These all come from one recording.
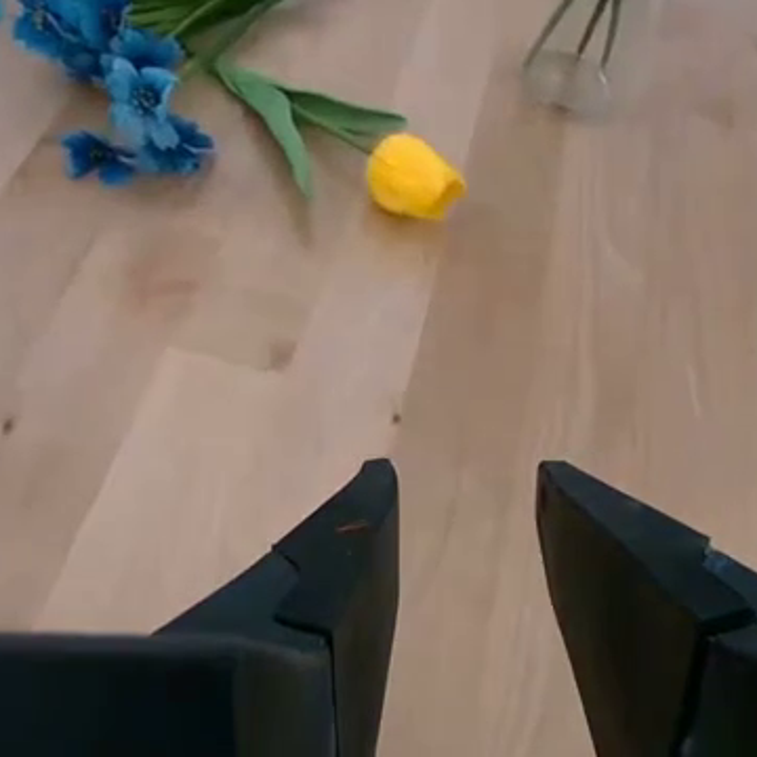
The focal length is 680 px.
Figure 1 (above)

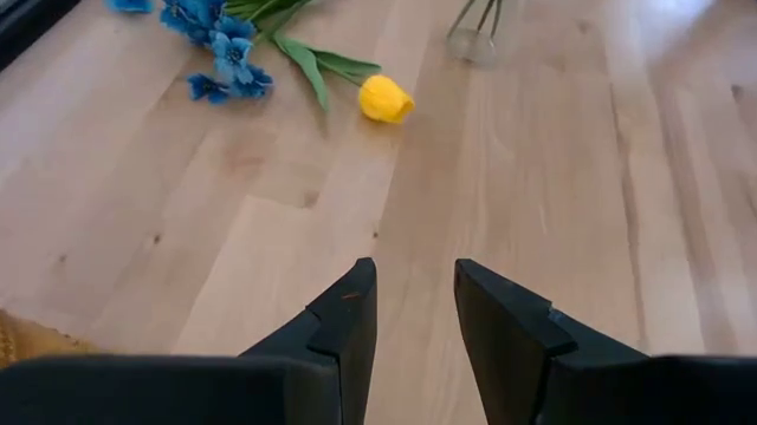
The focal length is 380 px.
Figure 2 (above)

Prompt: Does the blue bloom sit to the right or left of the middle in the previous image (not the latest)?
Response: left

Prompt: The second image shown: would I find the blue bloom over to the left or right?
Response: left

